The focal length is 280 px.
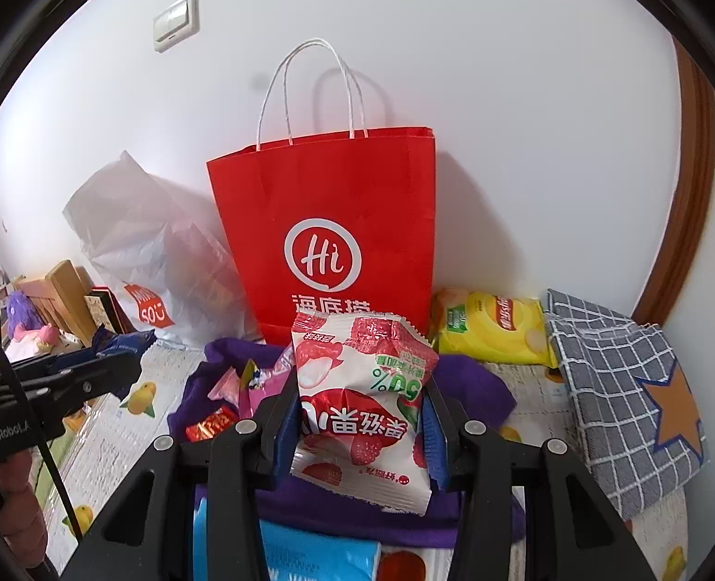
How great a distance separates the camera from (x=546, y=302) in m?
0.38

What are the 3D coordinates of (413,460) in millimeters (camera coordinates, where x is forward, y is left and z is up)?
(88, -20, -61)

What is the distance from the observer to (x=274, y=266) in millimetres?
310

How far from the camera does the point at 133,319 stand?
0.37 metres

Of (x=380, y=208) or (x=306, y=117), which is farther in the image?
(x=306, y=117)

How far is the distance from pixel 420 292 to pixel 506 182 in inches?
7.61

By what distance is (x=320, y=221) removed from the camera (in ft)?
0.87

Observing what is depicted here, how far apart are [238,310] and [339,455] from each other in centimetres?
34.0

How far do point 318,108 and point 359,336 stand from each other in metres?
0.31

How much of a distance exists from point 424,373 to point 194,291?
33.4 centimetres

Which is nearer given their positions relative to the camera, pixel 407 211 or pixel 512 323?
pixel 407 211

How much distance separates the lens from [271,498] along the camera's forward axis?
0.706 ft

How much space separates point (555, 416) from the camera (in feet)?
0.84

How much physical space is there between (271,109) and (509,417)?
47.4 cm

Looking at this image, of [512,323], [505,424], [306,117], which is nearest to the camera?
[505,424]

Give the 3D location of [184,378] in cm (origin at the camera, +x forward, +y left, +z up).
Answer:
(35.3, 25.9, -12.9)

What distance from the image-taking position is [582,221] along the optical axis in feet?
1.02

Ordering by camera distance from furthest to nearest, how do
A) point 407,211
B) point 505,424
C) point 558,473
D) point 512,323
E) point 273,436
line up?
point 512,323, point 505,424, point 407,211, point 273,436, point 558,473

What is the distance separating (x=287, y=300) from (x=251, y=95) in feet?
0.91

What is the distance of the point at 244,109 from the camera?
0.30 meters

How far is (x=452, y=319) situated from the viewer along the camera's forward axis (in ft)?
1.14

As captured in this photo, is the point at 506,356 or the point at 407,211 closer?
the point at 407,211

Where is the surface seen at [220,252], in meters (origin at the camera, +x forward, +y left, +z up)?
(0.375, 0.199, 0.056)
